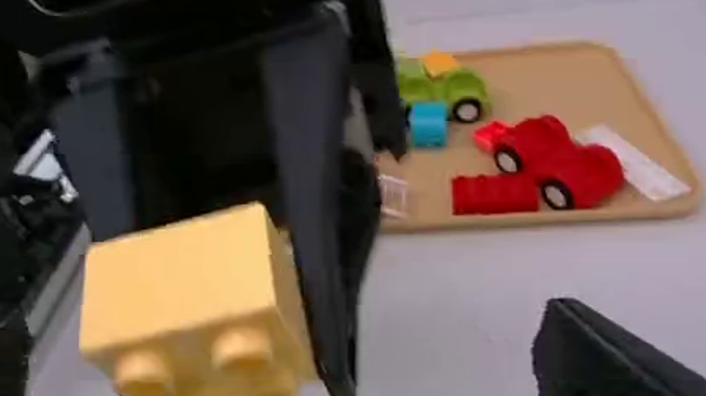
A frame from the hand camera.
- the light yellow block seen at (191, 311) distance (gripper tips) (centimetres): 1.5
